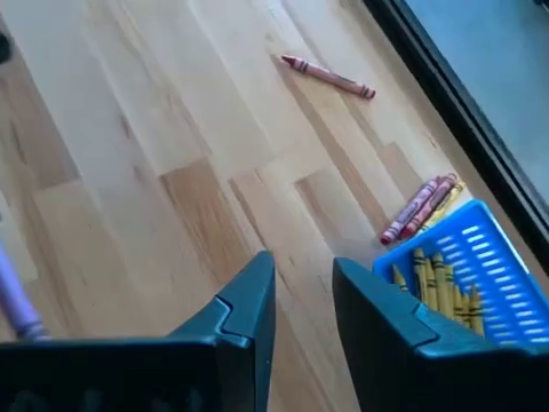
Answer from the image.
**the blue basket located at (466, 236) less than 10 centimetres from the end effector fingertips**
No

**Where does the pink-red crayon located at (389, 236) sit laterally compared with the fingertips?**
Right by 7.8 centimetres

**Measure the sideways offset of the red crayon located at (447, 181) from the jaws.**
Right by 14.4 centimetres

**Compute the distance along the gripper's forward axis from the finger tips to the red crayon located at (447, 181).**
Approximately 22.7 centimetres

**How much distance separates the camera from the pink-red crayon located at (389, 236)?**
Approximately 29.5 centimetres

